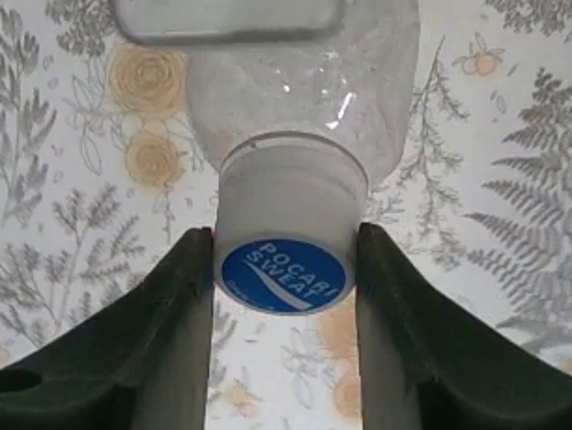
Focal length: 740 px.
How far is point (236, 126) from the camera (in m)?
0.15
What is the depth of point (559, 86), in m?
0.36
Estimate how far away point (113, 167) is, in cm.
36.8
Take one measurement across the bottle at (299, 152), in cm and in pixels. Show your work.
Actual span: about 4.3 cm
Edges: (206, 152), (400, 152)
Apparent span = 400 - 206 = 194 px
